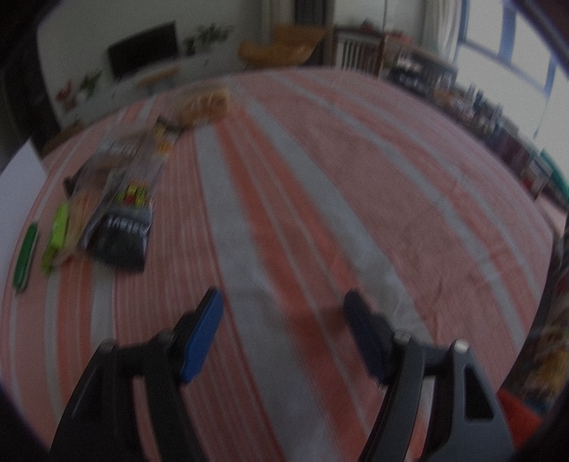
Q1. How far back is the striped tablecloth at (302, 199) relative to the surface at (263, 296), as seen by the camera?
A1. approximately 1.8 inches

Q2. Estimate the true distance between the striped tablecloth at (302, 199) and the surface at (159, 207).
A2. approximately 4.9 inches

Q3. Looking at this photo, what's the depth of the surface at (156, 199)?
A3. approximately 6.9 inches

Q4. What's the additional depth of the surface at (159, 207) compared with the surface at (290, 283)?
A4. approximately 1.5 inches

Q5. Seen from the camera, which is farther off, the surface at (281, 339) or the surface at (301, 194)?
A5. the surface at (301, 194)

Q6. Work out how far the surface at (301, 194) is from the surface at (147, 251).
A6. approximately 5.1 inches

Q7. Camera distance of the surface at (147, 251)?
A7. approximately 5.6 inches

